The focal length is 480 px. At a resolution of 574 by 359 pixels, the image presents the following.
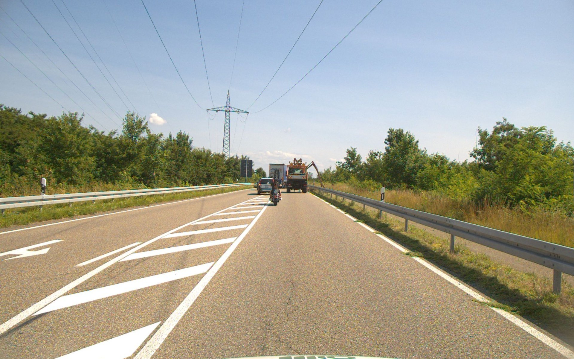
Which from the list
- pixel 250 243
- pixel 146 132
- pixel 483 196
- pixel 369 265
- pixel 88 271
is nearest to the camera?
pixel 88 271

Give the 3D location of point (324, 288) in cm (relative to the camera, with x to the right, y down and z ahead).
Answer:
(46, 151, 680)

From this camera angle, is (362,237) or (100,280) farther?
(362,237)

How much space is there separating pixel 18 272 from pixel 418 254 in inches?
286

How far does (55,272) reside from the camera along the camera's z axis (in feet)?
24.8

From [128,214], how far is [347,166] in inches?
2461

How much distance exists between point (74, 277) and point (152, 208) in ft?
53.6

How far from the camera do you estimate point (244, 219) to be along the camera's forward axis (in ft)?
59.0

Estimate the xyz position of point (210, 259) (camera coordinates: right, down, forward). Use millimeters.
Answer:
(-1541, 1483, 9096)

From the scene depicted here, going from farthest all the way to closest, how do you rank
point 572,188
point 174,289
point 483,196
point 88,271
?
point 483,196 → point 572,188 → point 88,271 → point 174,289

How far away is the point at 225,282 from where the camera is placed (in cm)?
711

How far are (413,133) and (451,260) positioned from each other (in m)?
42.4

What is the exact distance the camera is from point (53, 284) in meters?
6.67

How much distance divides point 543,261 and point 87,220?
14.3m

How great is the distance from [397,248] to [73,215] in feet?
38.5

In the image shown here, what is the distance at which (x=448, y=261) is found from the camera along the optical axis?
29.6ft

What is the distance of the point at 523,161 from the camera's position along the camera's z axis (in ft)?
61.2

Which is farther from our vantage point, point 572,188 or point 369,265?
point 572,188

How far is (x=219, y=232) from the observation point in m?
13.6

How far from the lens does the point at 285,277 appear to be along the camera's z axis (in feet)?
24.6

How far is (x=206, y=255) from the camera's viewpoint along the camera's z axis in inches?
372

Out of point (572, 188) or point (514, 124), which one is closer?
point (572, 188)

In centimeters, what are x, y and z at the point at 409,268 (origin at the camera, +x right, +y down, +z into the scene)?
(206, 153, 848)
